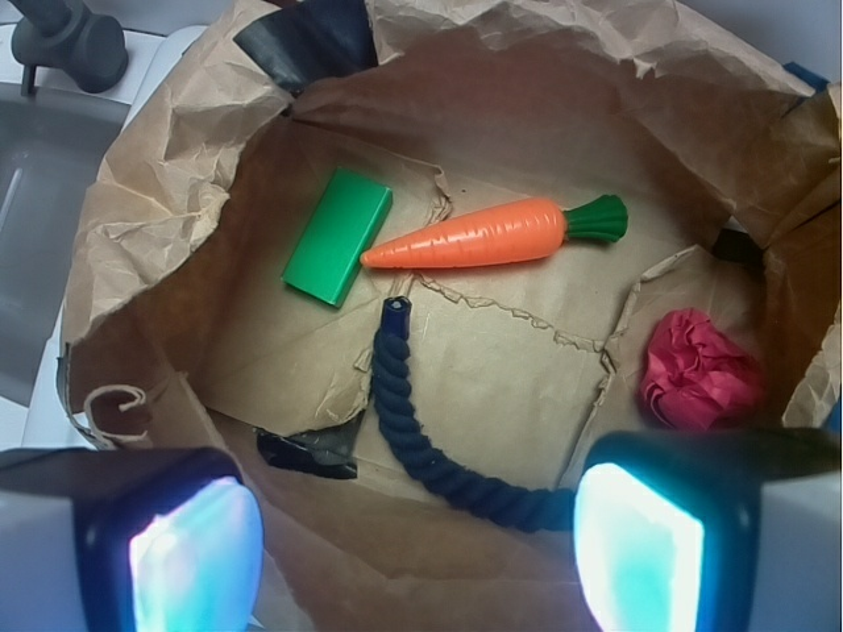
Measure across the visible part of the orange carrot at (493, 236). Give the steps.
Real size ≈ 2.7 cm
Edge pixels: (487, 208), (500, 264)
Size in the image = √((500 - 487)² + (264 - 208)²) = 57 px
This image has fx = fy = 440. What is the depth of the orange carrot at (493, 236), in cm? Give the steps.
Depth = focal length · real size / size in the image = 440 · 2.7 / 57 = 20.8 cm
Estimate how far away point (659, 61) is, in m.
0.140
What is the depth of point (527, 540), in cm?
17.4
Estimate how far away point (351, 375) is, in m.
0.211
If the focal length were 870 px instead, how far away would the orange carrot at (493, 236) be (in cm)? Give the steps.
Depth = focal length · real size / size in the image = 870 · 2.7 / 57 = 41.2 cm
